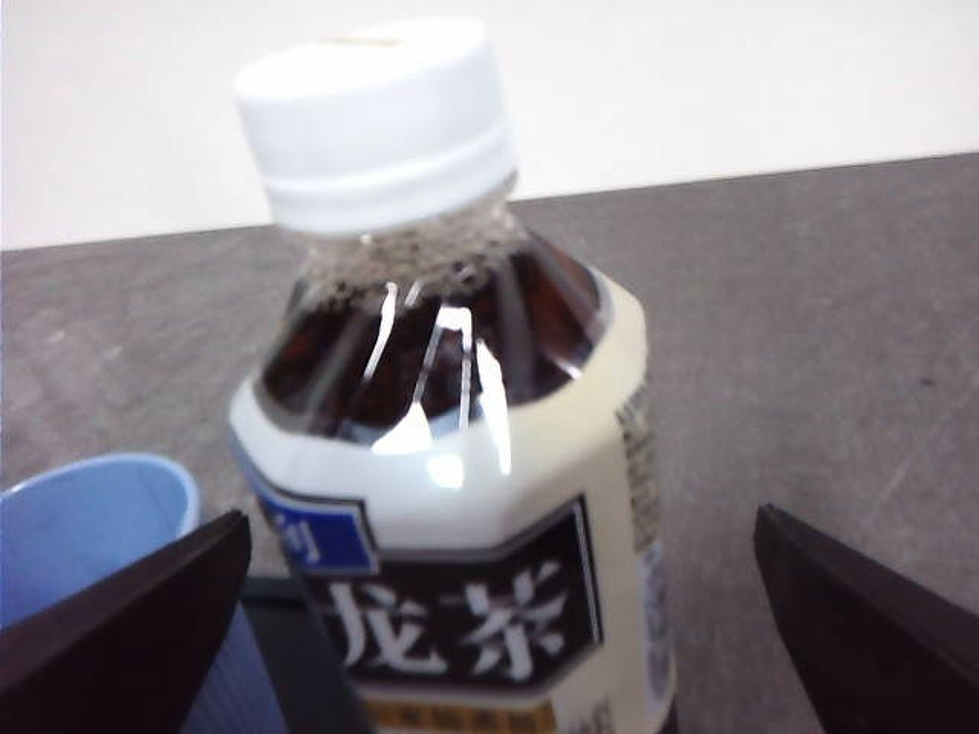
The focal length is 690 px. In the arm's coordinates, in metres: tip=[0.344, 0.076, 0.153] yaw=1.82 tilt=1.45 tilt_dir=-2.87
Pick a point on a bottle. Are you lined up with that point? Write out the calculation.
Bottle: pixel (461, 461)
Going straight down, the gripper lands at: (507, 530)
Error right in the picture ≈ 0.003 m
Error up in the picture ≈ -0.026 m (measured in the arm's xy plane; from this camera angle, the point appears above the landing spot)
Picture right, in the arm's axes = (cos(yaw), sin(yaw)) = (cos(1.82), sin(1.82)) = (-0.247, 0.969)
Picture up, in the arm's axes = (-sin(yaw), cos(yaw)) = (-0.969, -0.247)
Move = error right × picture right + error up × picture up = 0.003 × (-0.247, 0.969) + (-0.026) × (-0.969, -0.247) = (0.024, 0.009) m
New position = tip + move = (0.344, 0.076) + (0.024, 0.009) = (0.368, 0.085) m
Length of the move = √(0.024² + 0.009²) = 0.026 m
Lined up (within 0.02 m)? 0.026 ≥ 0.02, so no
